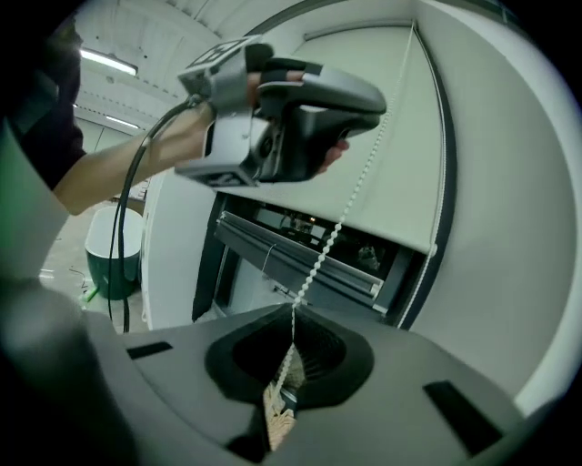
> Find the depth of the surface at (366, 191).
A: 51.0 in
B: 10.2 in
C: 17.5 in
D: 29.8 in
B
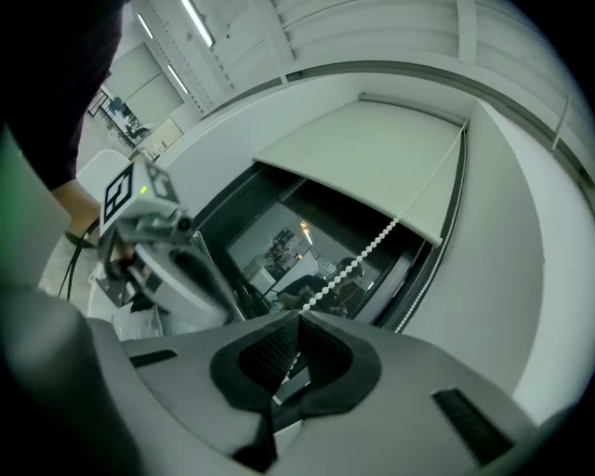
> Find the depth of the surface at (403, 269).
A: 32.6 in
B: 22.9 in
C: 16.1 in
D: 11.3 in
D
